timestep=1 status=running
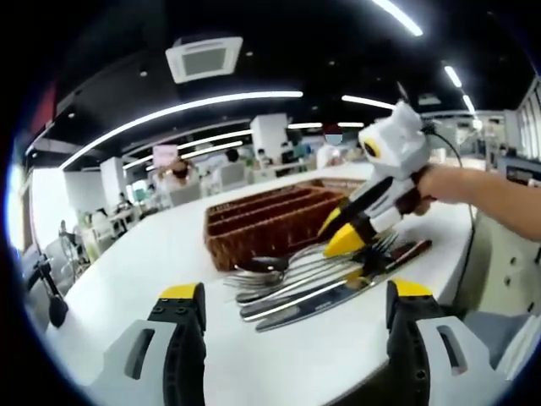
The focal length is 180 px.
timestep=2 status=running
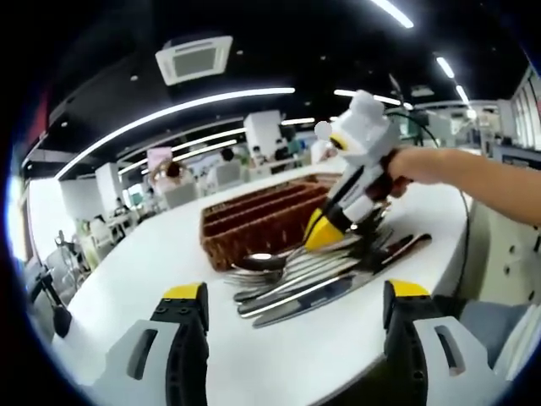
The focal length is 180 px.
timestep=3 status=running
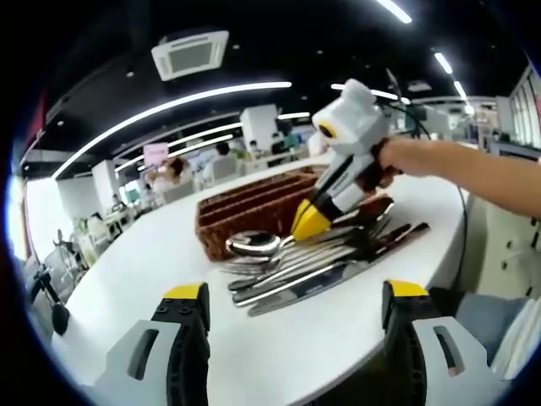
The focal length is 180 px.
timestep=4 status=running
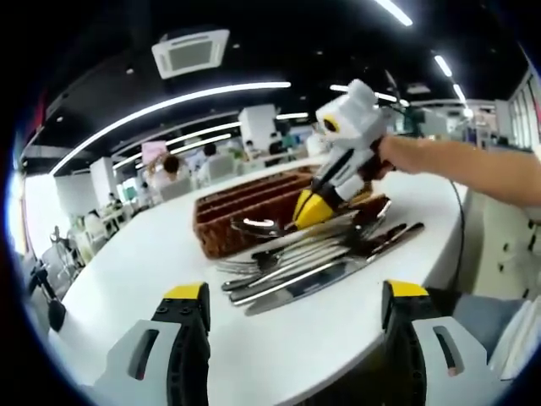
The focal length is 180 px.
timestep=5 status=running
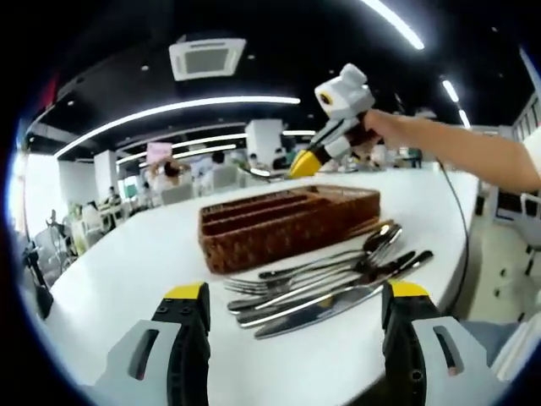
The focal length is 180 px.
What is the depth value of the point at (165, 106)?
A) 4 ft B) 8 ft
B) 8 ft
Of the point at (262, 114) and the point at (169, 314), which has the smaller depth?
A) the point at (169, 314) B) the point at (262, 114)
A) the point at (169, 314)
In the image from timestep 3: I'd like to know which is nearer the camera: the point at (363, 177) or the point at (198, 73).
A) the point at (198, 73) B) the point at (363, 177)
B) the point at (363, 177)
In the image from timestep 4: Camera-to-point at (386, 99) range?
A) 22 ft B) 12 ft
B) 12 ft
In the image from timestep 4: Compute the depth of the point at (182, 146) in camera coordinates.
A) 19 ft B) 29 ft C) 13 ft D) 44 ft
C) 13 ft
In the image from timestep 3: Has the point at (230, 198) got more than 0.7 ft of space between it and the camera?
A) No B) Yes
B) Yes
